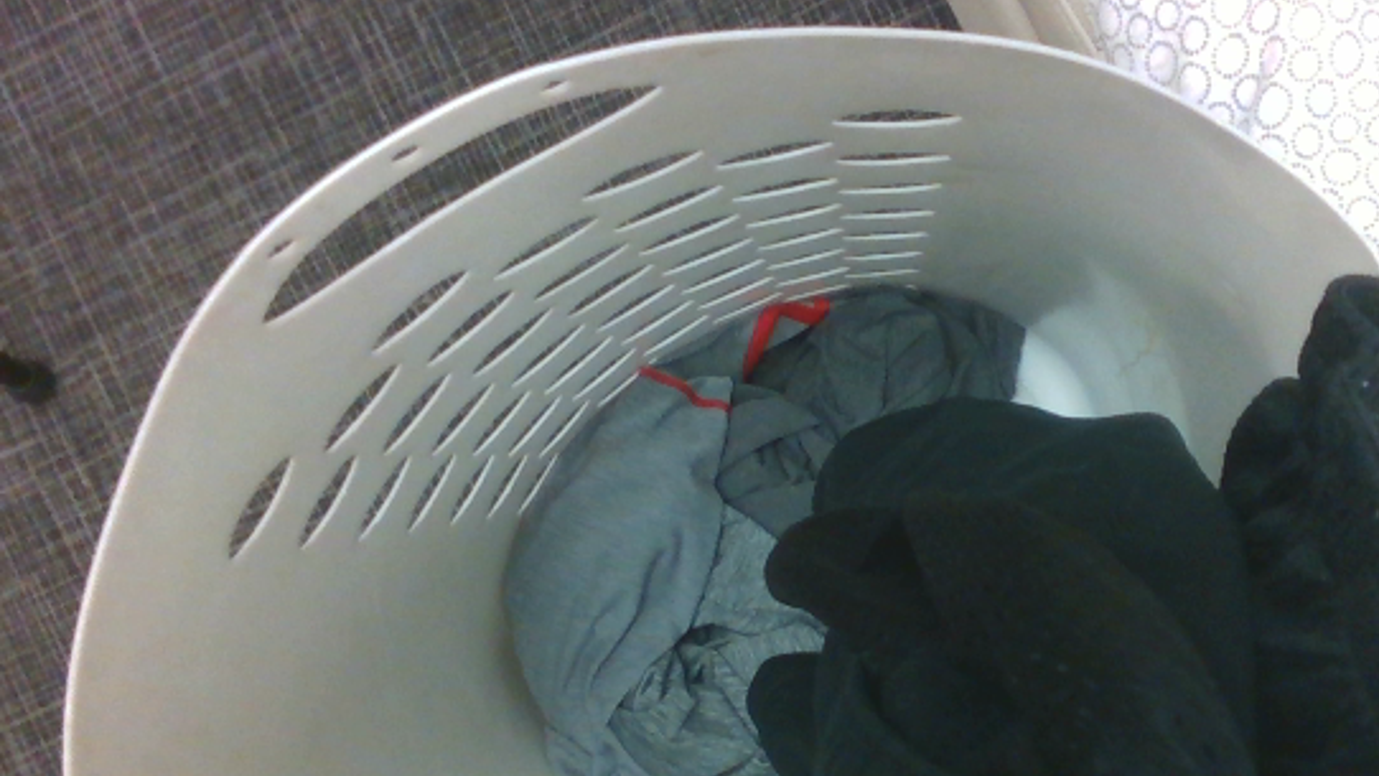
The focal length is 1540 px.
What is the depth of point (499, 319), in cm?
66.1
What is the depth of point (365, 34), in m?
1.103
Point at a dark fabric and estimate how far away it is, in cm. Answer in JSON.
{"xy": [189, 69], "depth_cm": 111.6}
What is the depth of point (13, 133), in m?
1.130
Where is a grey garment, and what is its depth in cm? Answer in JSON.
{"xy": [606, 573], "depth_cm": 93.6}
